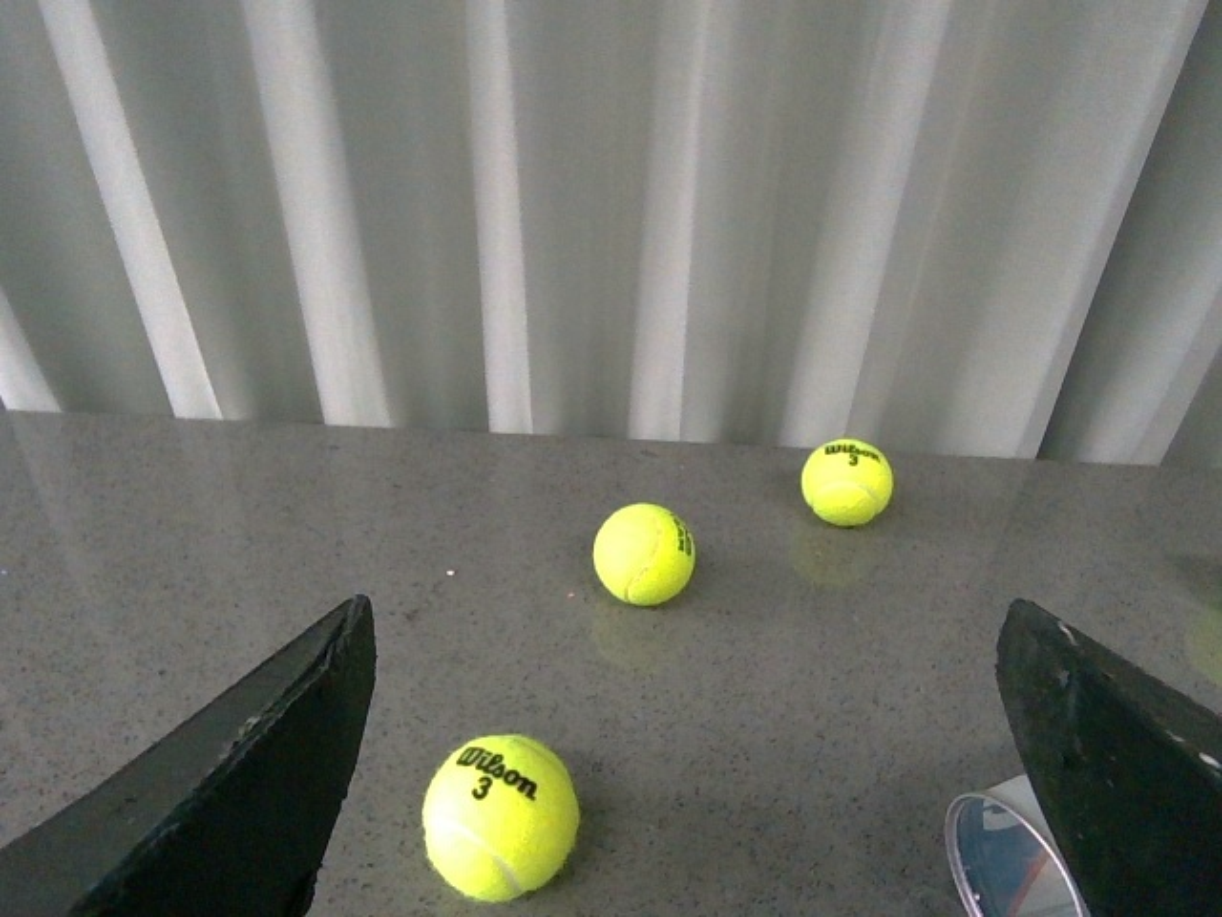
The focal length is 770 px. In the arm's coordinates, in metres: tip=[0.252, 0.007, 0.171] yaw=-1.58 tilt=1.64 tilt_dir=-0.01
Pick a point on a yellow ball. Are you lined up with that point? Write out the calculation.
Yellow ball: pixel (503, 812)
Spot straight below the gripper: below the image
Offset right in the image ≈ -0.047 m
Offset up in the image ≈ 0.138 m
Image right, in the arm's axes = (cos(yaw), sin(yaw)) = (cos(-1.58), sin(-1.58)) = (-0.009, -1.000)
Image up, in the arm's axes = (-sin(yaw), cos(yaw)) = (1.000, -0.009)
Move = offset right · image right + offset up · image up = -0.047 · (-0.009, -1.000) + 0.138 · (1.000, -0.009) = (0.138, 0.046) m
New position = tip + move = (0.252, 0.007) + (0.138, 0.046) = (0.390, 0.053) m
Length of the move = √(0.138² + 0.046²) = 0.145 m
Lined up (within 0.02 m)? 0.145 ≥ 0.02, so no
